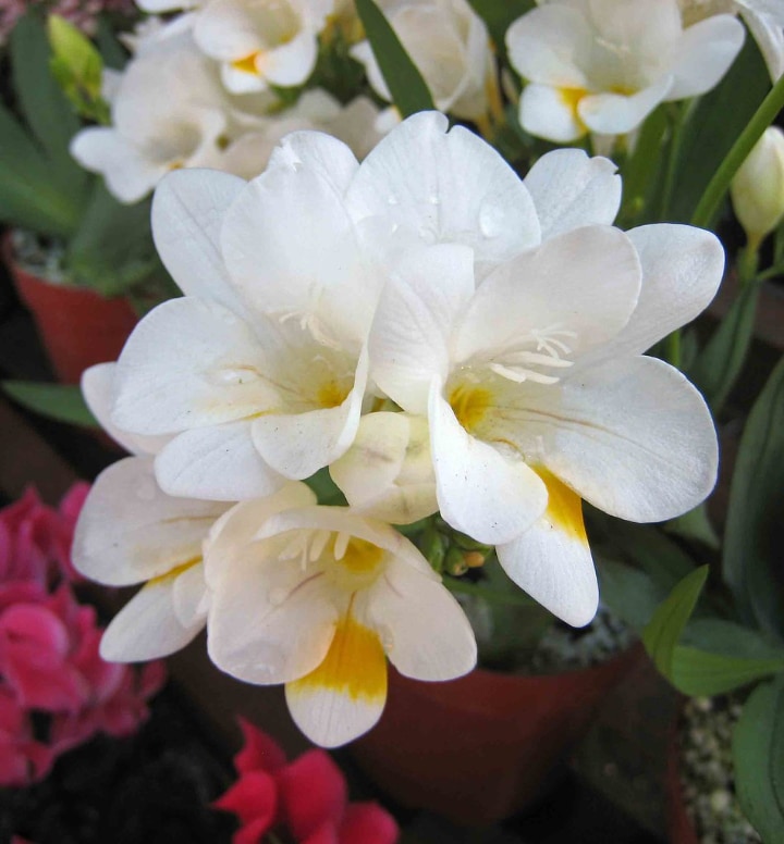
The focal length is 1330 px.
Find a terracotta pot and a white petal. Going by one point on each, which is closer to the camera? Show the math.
Terracotta pot: pixel (481, 739), depth ≈ 33.1 cm
White petal: pixel (446, 188), depth ≈ 20.6 cm
Depths: 20.6 < 33.1
Closer to the camera: white petal
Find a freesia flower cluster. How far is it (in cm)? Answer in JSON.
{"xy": [392, 404], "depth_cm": 21.5}
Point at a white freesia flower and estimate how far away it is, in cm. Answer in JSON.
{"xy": [250, 329], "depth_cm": 21.3}
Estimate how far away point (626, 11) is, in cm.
25.7
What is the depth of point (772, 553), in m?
0.305
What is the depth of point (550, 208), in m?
0.212
